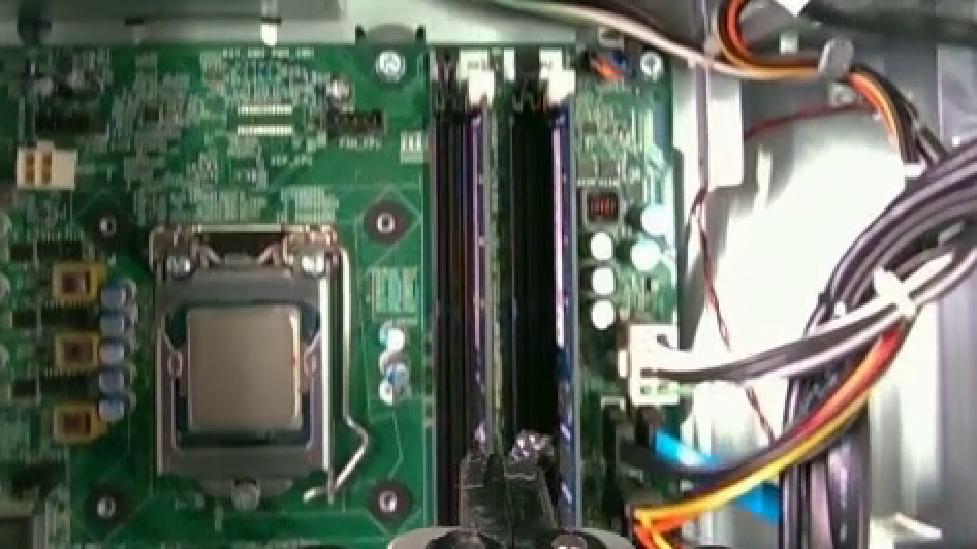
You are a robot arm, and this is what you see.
<question>gripper aperture needed for the square metal processor @ [244, 353], in m?</question>
<answer>0.030 metres</answer>
<question>gripper aperture needed for the CPU socket, in m?</question>
<answer>0.047 metres</answer>
<question>Length of the CPU socket, in m?</question>
<answer>0.066 metres</answer>
<question>What's the camera's distance to the square metal processor @ [244, 353], in m?</question>
<answer>0.216 metres</answer>
